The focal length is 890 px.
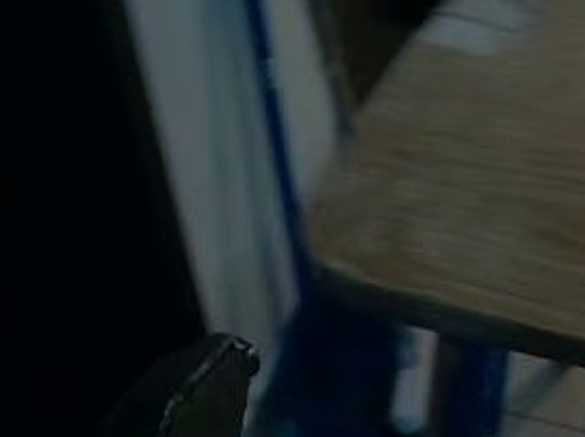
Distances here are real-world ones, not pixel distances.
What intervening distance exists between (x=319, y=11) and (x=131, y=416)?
77.9 centimetres

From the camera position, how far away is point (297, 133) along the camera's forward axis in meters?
0.976

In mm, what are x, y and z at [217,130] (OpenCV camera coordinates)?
(-64, -78, 823)

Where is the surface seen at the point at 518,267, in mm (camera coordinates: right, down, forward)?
(51, 11, 199)

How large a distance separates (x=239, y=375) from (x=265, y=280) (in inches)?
34.42

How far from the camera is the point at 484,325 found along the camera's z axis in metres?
0.195

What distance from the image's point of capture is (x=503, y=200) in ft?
0.714

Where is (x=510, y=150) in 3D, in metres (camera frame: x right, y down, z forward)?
(0.058, -0.018, 0.235)

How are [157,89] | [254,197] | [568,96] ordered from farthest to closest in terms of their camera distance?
[254,197] > [157,89] > [568,96]

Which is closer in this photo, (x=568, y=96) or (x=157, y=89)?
(x=568, y=96)

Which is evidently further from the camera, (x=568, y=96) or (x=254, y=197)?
(x=254, y=197)

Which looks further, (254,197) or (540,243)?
(254,197)

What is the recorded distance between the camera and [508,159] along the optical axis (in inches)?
9.10

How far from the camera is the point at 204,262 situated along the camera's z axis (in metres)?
0.845

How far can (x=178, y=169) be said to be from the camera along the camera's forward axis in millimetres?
775

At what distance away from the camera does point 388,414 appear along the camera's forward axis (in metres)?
0.965

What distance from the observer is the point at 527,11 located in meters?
0.299

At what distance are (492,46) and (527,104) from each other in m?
0.038

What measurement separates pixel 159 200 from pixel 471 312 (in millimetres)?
587

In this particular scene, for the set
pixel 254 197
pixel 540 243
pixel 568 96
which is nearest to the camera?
pixel 540 243

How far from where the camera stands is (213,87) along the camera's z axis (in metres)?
0.808

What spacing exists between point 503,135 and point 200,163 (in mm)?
580
